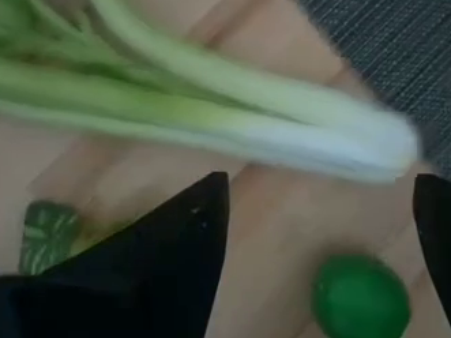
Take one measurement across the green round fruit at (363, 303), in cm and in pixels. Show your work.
Real span ≈ 7.2 cm
Edges: (312, 303), (409, 303)
Span in the image = 409 - 312 = 97 px
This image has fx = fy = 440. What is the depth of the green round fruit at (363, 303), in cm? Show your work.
Distance = focal length * real span / span in the image = 440 * 7.2 / 97 = 32.7 cm
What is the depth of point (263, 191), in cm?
32.3
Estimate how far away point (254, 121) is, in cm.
27.3
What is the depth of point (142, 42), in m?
0.25
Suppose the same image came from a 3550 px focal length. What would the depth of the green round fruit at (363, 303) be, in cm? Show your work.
Distance = focal length * real span / span in the image = 3550 * 7.2 / 97 = 263.5 cm
